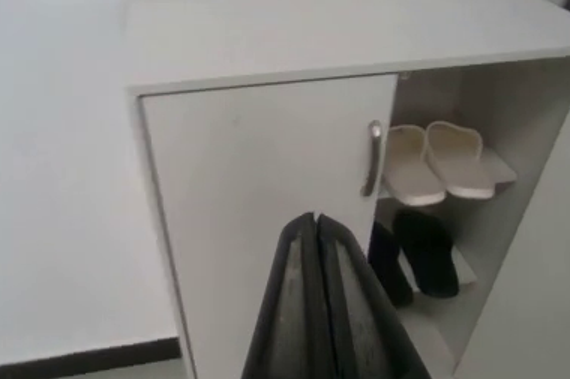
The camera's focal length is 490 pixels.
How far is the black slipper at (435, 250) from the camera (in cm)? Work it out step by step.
Physical size ≈ 8.1 cm
Opposite edges: (410, 262), (452, 242)
Apparent size = √((452 - 410)² + (262 - 242)²) = 47 px
Depth = focal length × physical size / apparent size = 490 × 8.1 / 47 = 84.4 cm
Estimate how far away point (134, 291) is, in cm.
91.5
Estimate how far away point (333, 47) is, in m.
0.46
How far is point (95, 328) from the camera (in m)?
0.96
